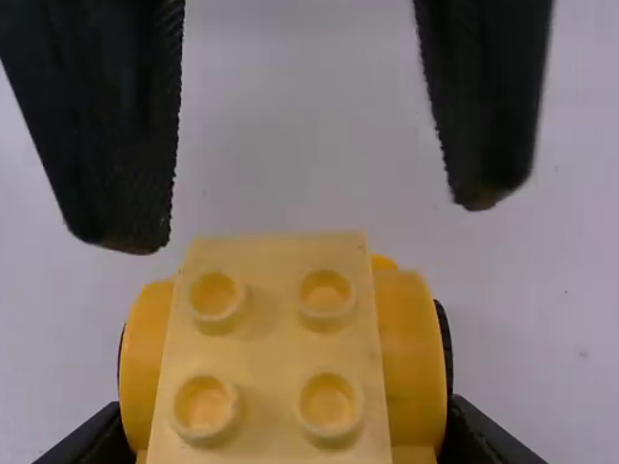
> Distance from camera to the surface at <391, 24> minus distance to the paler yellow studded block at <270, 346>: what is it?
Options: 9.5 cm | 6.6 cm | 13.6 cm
13.6 cm
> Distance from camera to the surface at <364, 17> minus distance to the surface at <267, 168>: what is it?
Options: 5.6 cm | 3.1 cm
5.6 cm
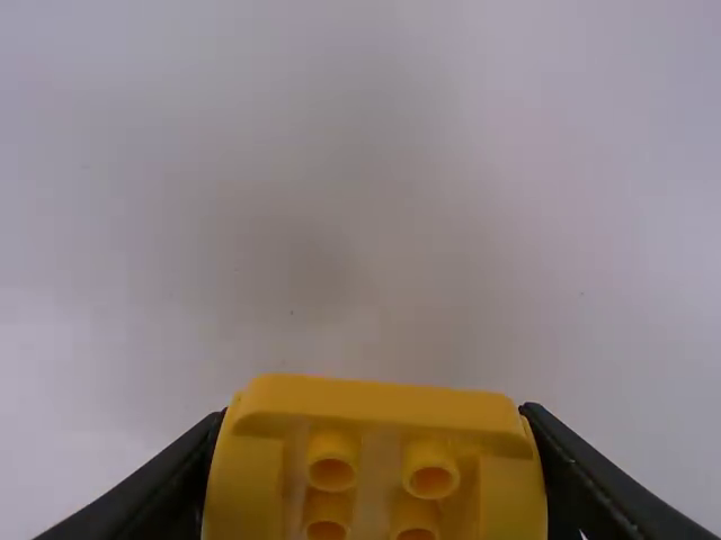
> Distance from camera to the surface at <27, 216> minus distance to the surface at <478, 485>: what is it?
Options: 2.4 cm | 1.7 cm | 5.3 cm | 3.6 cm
5.3 cm
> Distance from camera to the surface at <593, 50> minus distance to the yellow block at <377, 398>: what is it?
2.6 cm
